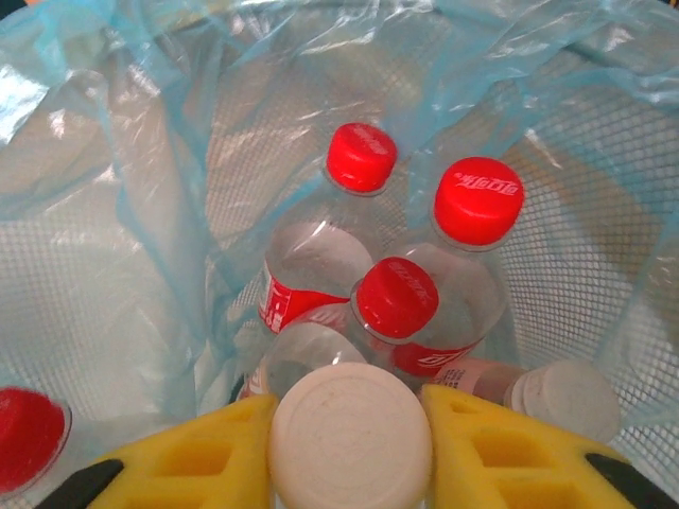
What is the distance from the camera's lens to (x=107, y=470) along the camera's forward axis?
0.200ft

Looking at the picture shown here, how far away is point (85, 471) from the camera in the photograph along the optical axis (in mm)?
62

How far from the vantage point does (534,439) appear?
69 millimetres

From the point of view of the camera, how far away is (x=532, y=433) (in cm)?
7.0

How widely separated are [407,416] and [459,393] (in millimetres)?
16

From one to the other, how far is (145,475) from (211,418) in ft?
0.057

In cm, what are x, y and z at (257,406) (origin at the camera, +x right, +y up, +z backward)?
(-1.6, -2.9, -8.2)

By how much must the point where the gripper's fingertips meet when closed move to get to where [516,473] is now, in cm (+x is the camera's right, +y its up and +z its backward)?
(2.3, 0.4, 3.4)

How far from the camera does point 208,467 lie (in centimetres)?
6.1

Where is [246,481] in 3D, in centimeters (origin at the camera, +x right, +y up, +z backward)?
(-1.4, -3.5, -6.5)

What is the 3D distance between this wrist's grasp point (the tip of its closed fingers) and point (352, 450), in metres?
0.021

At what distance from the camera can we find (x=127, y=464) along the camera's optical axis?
63mm

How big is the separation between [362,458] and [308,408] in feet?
0.042

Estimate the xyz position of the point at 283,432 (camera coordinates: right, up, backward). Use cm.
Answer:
(-1.0, -3.0, -7.2)

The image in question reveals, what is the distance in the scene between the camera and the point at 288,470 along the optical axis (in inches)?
2.73

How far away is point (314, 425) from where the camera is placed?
0.074m

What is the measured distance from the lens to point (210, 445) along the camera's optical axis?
69mm

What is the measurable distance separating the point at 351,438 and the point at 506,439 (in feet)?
0.086

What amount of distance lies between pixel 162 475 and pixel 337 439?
28 millimetres

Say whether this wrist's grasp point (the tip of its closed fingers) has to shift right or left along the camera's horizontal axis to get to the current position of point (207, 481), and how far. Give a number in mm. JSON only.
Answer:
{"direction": "left", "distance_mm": 20}
